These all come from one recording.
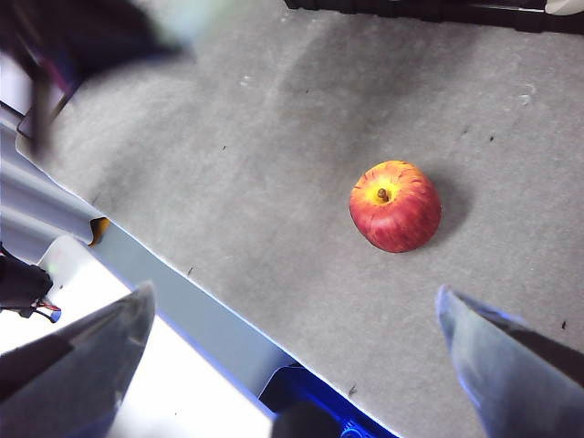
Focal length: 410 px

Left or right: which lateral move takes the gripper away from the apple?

left

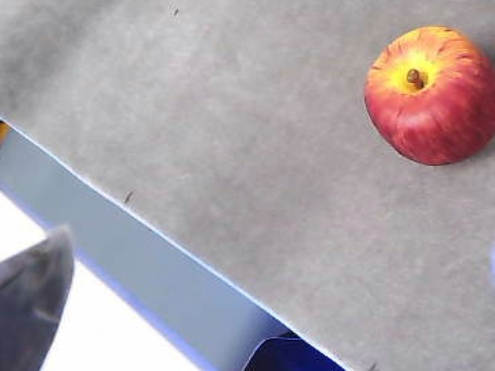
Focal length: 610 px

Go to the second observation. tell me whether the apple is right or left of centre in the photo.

right

